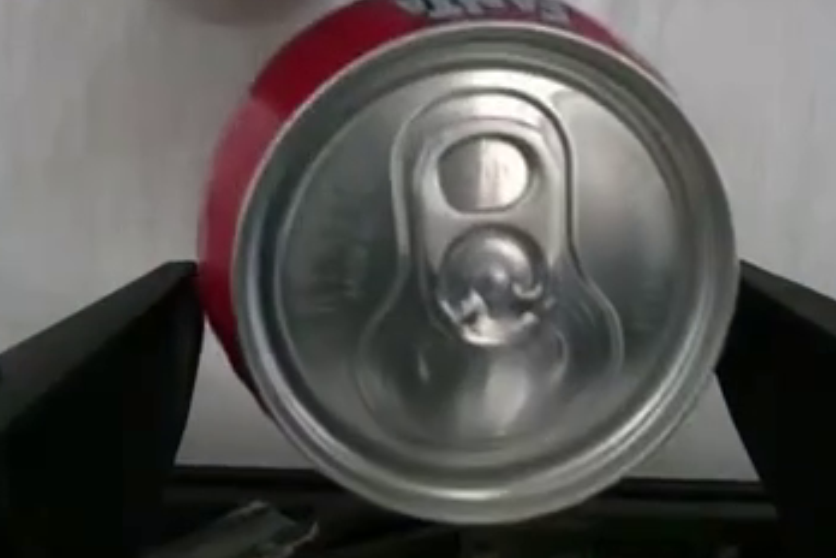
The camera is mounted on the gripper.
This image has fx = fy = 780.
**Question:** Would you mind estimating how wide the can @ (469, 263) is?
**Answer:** 2 inches.

